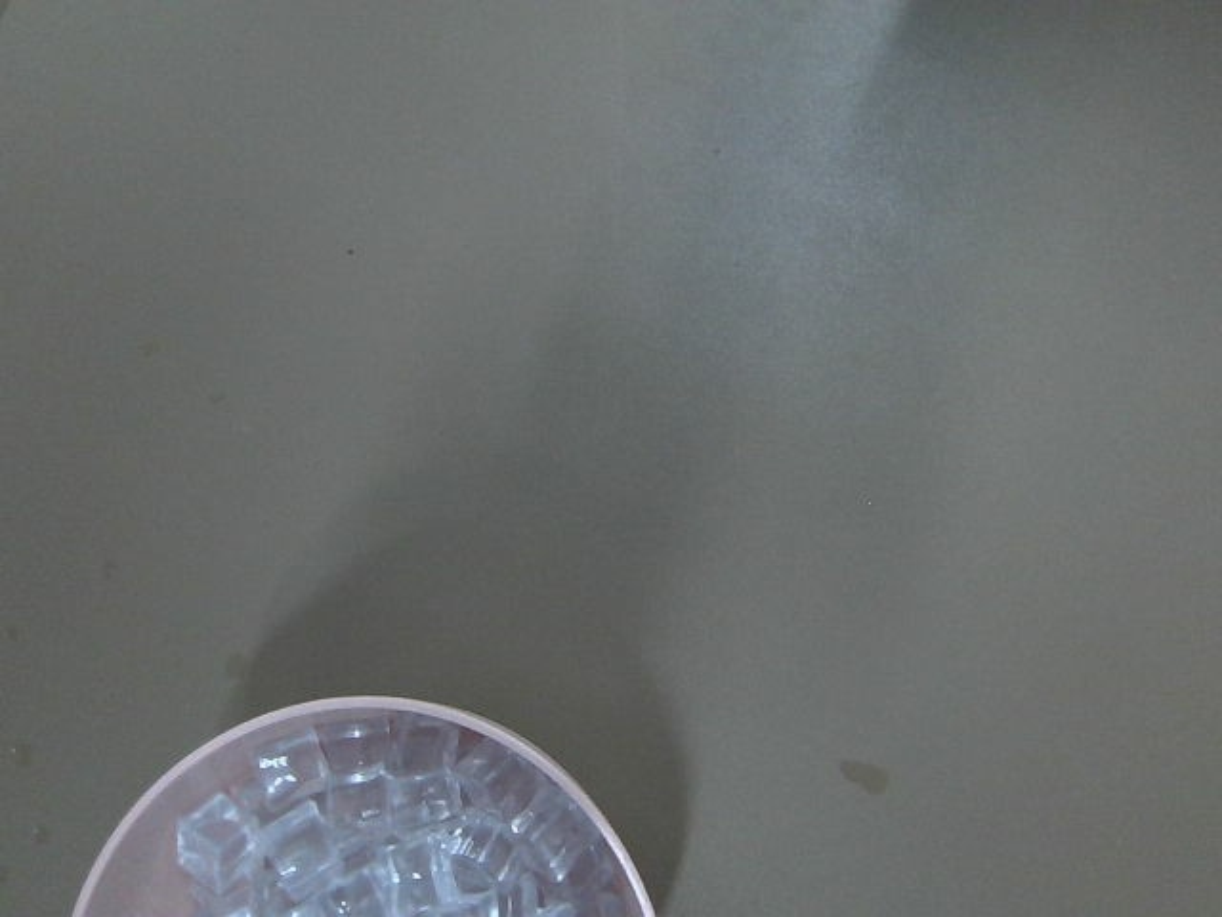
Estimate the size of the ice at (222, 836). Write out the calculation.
Real span ≈ 2.7 cm
Edge pixels: (188, 872), (243, 816)
Apparent span = √((243 − 188)² + (872 − 816)²) = 78 px
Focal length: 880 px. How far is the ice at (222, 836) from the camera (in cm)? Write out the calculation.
Depth = focal length × real span / apparent span = 880 × 2.7 / 78 = 30.5 cm
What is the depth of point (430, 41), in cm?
42.0
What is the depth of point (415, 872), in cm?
32.1
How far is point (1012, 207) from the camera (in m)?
0.41
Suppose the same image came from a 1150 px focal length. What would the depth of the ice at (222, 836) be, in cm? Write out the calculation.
Depth = focal length × real span / apparent span = 1150 × 2.7 / 78 = 39.8 cm
